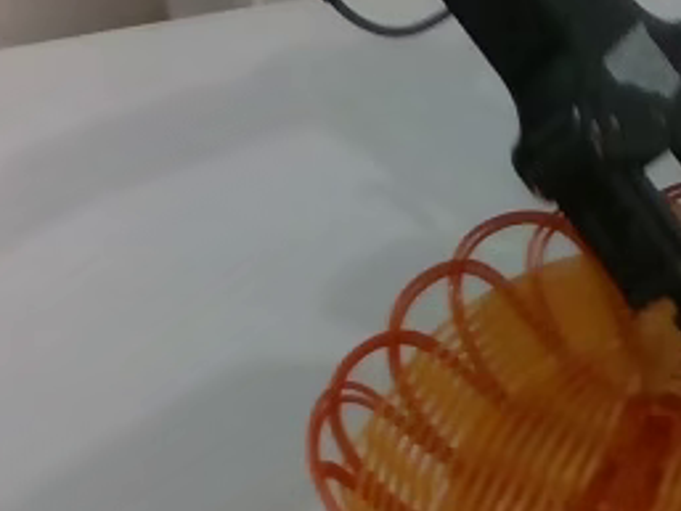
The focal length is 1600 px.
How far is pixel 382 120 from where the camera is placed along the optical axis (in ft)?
2.06

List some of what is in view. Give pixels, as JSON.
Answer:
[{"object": "basket", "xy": [541, 509]}]

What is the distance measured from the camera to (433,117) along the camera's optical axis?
2.039 ft

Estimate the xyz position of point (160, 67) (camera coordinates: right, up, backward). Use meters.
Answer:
(-0.076, 0.080, -0.705)

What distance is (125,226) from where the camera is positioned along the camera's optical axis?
57.2cm

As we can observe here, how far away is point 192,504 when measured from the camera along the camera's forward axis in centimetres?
41.5

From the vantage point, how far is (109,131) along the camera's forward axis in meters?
0.65

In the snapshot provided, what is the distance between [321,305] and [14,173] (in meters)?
0.17

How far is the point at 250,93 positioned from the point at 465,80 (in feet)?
0.29

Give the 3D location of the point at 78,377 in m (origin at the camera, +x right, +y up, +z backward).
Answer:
(-0.077, -0.036, -0.482)

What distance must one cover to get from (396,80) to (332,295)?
0.581ft

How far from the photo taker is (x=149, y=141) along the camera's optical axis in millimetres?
634

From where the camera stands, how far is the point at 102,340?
1.642 ft

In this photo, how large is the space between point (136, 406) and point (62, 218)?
138 millimetres

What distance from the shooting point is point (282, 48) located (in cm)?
70.7
